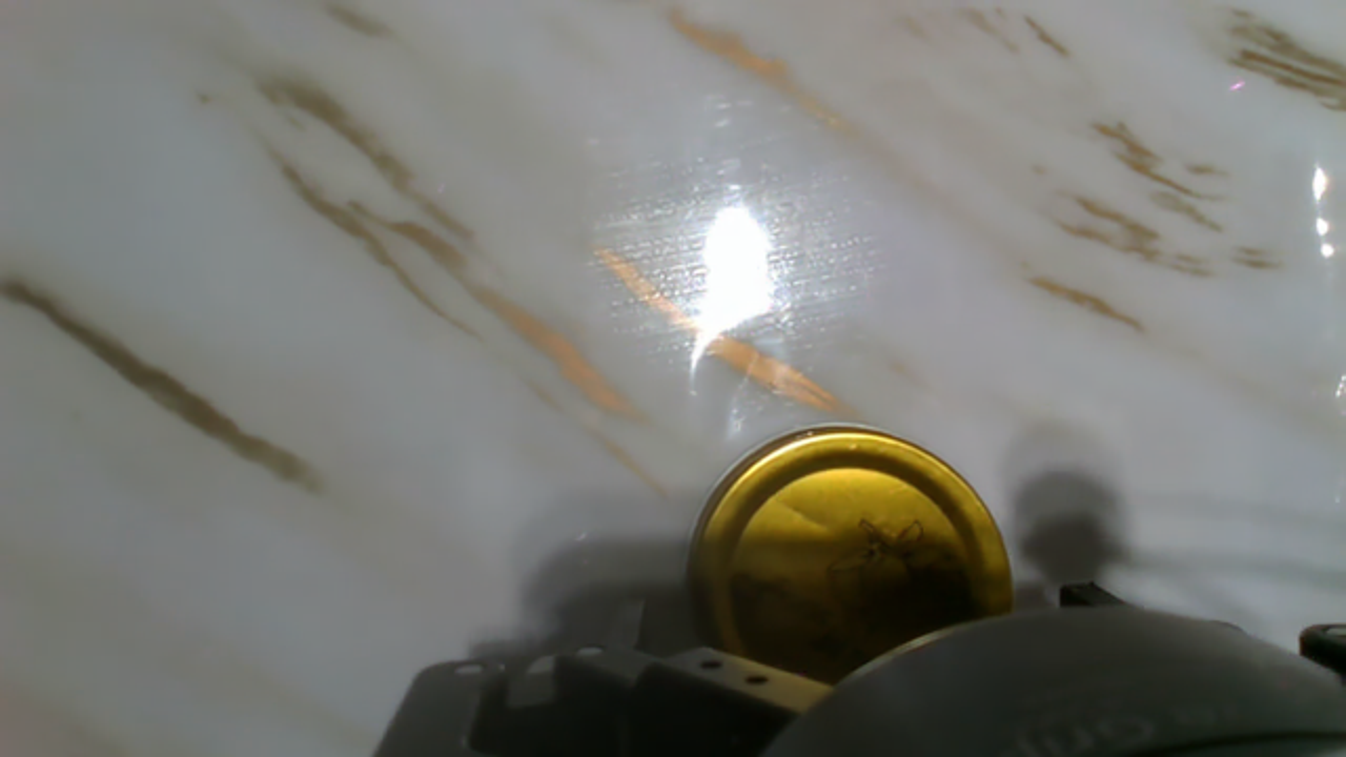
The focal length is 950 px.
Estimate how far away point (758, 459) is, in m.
0.213
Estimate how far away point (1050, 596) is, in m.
0.223
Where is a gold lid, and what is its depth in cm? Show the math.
Pixel: (848, 547)
Opposite edges: (697, 605), (974, 492)
Size in pixels = sqrt((974 - 697)^2 + (605 - 492)^2) = 299 px
True size: about 6.6 cm
Distance = focal length * true size / size in pixels = 950 * 6.6 / 299 = 21.0 cm
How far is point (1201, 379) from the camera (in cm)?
22.6
